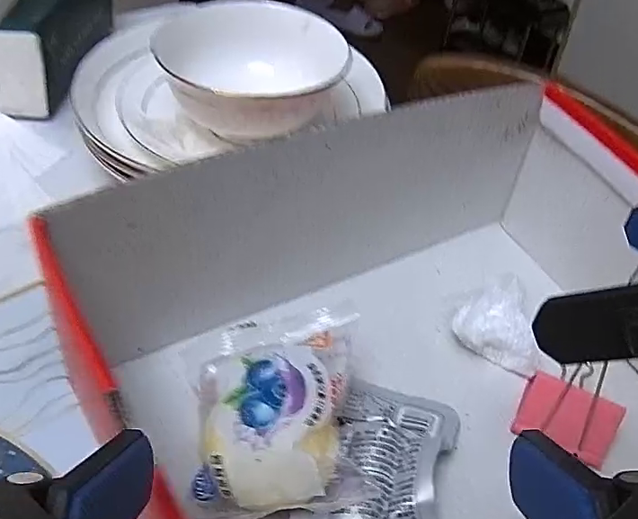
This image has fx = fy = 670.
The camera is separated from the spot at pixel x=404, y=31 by 2229 mm.
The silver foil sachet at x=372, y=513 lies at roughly 264 mm from the camera.
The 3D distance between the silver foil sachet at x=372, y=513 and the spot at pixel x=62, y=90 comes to 369 mm.
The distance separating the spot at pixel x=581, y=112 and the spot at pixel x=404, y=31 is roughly 2026 mm.
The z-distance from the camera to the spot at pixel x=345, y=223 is 344 mm.
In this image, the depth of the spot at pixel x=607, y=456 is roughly 312 mm.
